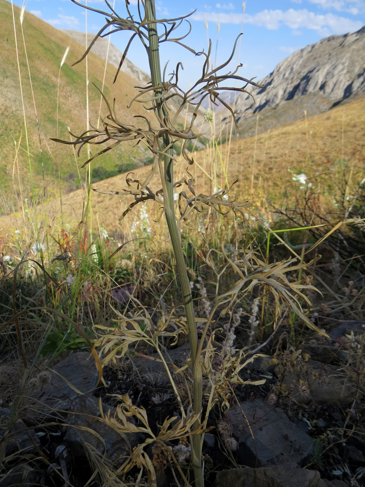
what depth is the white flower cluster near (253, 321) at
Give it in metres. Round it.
Estimated at 1.05 m.
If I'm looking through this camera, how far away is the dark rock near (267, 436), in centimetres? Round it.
80 cm or so.
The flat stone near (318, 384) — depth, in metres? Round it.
Roughly 0.92 m.
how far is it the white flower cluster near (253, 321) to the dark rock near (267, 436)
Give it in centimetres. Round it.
32 cm or so.
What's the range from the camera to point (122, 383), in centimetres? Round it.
Roughly 97 cm.
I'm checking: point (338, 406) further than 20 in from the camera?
Yes
